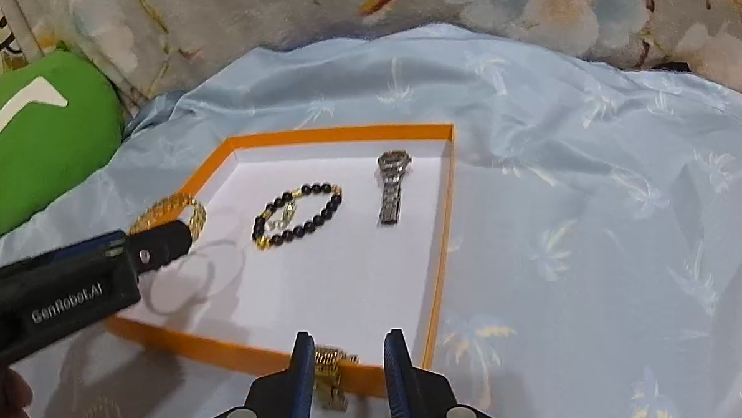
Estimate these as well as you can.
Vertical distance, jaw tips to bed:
5.3 cm
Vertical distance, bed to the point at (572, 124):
2.9 cm
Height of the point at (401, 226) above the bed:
0.0 cm
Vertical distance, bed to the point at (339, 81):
4.5 cm
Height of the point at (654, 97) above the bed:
4.1 cm
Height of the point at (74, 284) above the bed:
10.9 cm
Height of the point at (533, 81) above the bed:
4.8 cm
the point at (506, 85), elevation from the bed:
4.6 cm
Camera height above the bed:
16.8 cm
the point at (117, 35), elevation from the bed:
15.7 cm
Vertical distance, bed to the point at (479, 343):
0.0 cm
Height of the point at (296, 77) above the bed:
5.0 cm
